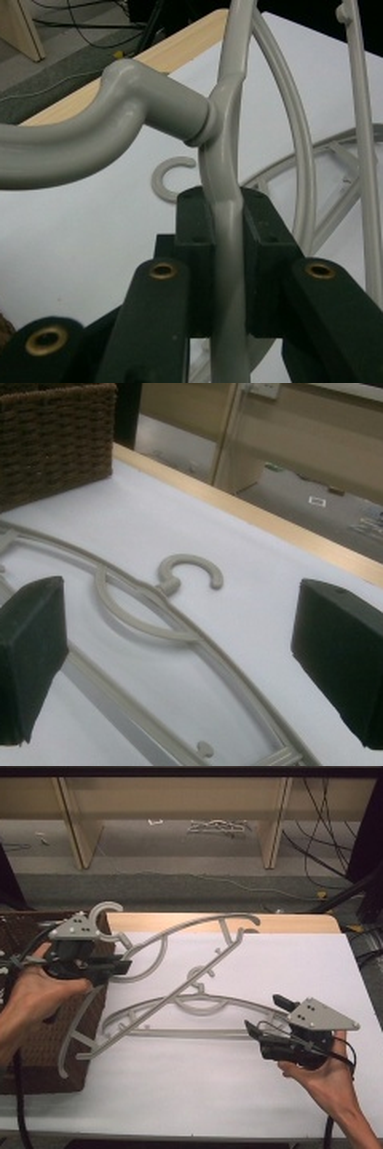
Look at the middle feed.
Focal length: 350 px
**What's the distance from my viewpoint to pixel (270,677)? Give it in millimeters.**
272 mm

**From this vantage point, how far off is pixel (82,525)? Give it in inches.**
15.2 in

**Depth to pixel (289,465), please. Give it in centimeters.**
169.0 cm

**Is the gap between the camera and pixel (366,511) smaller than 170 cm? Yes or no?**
no

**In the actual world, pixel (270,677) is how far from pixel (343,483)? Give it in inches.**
60.1 in

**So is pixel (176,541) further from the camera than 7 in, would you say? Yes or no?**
yes

